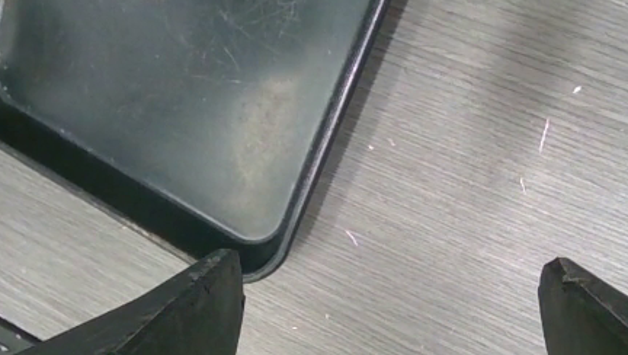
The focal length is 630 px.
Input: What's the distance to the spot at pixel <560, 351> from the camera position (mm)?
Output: 124 mm
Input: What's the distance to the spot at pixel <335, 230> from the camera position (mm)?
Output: 338 mm
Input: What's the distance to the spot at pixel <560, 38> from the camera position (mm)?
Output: 264 mm
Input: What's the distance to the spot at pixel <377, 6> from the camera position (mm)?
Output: 280 mm
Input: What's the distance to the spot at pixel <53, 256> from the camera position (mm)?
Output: 436 mm
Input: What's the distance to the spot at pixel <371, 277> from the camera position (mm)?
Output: 336 mm
